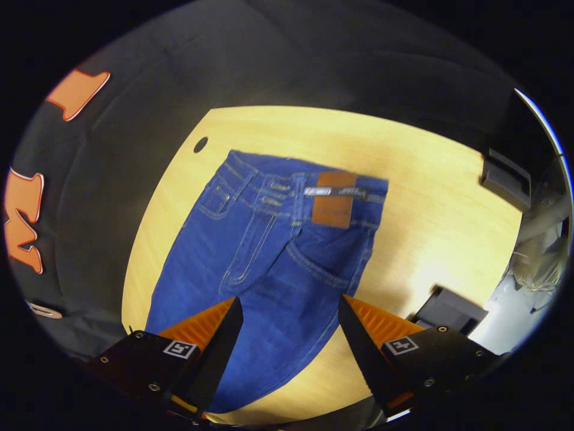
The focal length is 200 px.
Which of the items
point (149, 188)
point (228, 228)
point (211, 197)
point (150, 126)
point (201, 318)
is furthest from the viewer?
point (149, 188)

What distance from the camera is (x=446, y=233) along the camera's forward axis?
146 millimetres

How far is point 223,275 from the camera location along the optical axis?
0.786 feet

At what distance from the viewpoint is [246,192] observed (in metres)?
0.28

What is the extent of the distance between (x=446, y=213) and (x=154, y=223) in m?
0.63

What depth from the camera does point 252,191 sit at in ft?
0.89

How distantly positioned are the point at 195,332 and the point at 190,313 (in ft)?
0.80

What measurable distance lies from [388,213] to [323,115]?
214 millimetres

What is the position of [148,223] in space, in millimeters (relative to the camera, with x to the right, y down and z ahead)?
(-426, 25, 478)

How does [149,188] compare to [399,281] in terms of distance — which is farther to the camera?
[149,188]

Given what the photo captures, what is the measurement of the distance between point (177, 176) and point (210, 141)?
5.62 inches

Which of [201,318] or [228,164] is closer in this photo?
[201,318]

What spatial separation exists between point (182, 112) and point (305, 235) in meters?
0.57

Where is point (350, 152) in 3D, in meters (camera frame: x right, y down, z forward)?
(0.084, -0.095, 0.231)

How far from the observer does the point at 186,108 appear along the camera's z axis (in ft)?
1.47

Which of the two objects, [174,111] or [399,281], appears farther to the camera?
[174,111]

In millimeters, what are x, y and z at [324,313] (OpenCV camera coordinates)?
(37, 107, 161)

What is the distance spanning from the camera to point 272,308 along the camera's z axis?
7.33 inches

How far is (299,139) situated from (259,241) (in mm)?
188

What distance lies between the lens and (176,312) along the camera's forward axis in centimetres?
28.2

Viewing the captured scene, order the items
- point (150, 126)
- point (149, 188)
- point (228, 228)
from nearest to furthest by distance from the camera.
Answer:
1. point (228, 228)
2. point (150, 126)
3. point (149, 188)

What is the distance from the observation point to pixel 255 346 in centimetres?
18.1

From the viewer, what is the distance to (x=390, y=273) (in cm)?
16.3
